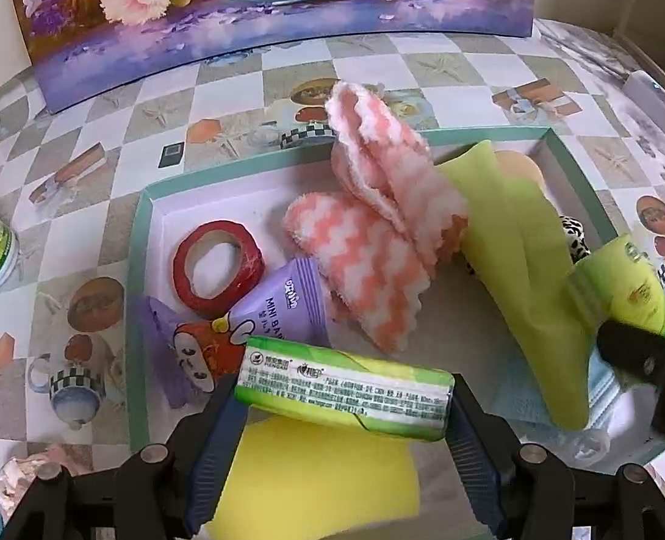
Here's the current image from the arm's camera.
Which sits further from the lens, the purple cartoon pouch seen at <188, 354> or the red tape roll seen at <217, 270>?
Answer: That's the red tape roll.
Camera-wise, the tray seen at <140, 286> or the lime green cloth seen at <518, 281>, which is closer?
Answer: Should be the lime green cloth.
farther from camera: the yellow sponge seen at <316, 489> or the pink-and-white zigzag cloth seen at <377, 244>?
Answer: Probably the pink-and-white zigzag cloth.
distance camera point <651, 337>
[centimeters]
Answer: The depth is 9.6 cm.
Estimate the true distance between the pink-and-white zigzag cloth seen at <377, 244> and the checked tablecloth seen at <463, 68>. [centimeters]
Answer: My estimate is 23.9 cm.
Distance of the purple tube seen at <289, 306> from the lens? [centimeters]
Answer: Roughly 16.4 cm from the viewpoint.
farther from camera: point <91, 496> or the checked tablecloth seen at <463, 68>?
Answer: The checked tablecloth seen at <463, 68>, it's more distant.
